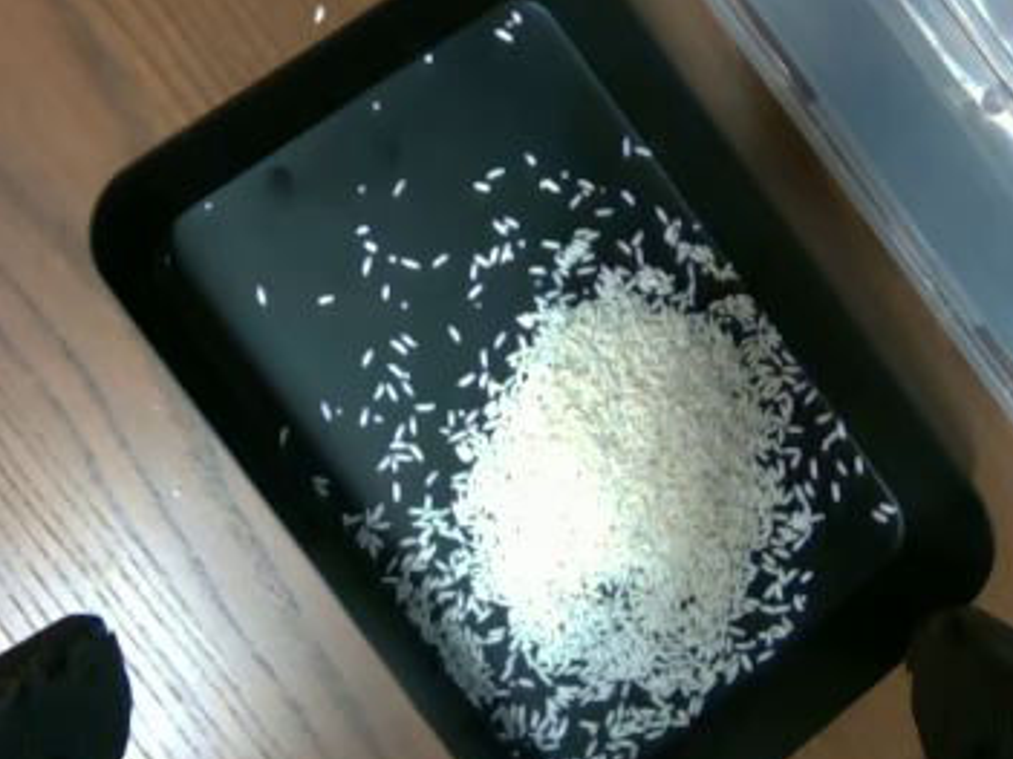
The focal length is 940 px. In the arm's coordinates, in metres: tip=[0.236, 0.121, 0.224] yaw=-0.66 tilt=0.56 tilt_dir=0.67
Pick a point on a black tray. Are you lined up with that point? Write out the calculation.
Black tray: pixel (367, 113)
Where the gripper would land: (410, 483)
Offset right in the image ≈ -0.017 m
Offset up in the image ≈ 0.129 m
Image right, in the arm's axes = (cos(yaw), sin(yaw)) = (cos(-0.66), sin(-0.66)) = (0.790, -0.613)
Image up, in the arm's axes = (-sin(yaw), cos(yaw)) = (0.613, 0.790)
Move = offset right * image right + offset up * image up = -0.017 * (0.790, -0.613) + 0.129 * (0.613, 0.790) = (0.066, 0.112) m
Target = tip + move = (0.236, 0.121) + (0.066, 0.112) = (0.302, 0.233) m
Length of the move = sqrt(0.066^2 + 0.112^2) = 0.130 m
Lined up (within 0.02 m)? 0.130 >= 0.02, so no
